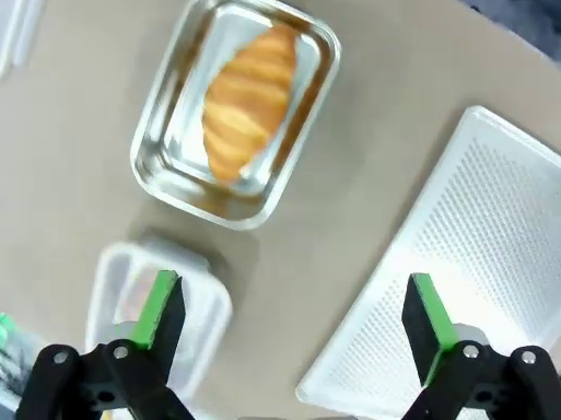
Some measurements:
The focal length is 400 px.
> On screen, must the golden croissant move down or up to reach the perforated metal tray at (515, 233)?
Down.
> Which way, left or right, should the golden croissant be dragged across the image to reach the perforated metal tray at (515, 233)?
Right.
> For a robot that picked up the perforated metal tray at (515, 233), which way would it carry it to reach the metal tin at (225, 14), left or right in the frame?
Left.
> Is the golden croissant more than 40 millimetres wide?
Yes.
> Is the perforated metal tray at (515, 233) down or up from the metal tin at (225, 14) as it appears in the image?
Down.
